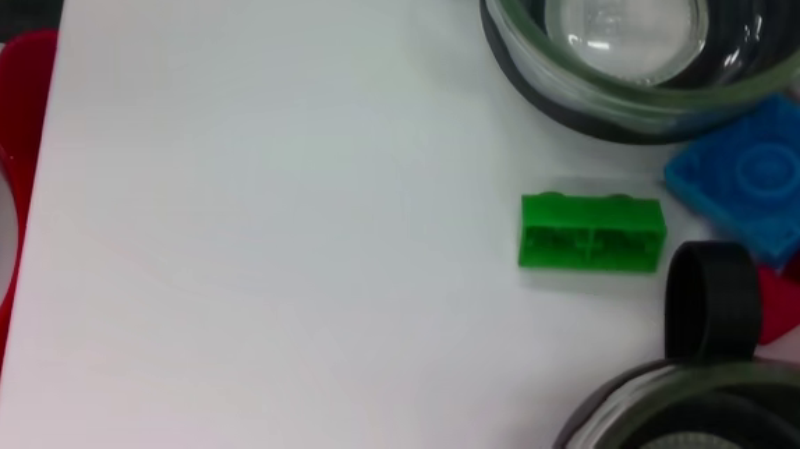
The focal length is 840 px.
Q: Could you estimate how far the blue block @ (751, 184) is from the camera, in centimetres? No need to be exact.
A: Approximately 20 cm.
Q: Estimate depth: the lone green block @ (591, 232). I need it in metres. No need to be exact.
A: I'd estimate 0.20 m.
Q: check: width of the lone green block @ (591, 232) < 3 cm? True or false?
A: true
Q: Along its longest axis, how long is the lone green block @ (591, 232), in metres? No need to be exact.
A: That's around 0.03 m.
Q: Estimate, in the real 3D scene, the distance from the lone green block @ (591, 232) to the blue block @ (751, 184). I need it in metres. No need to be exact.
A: Roughly 0.04 m.
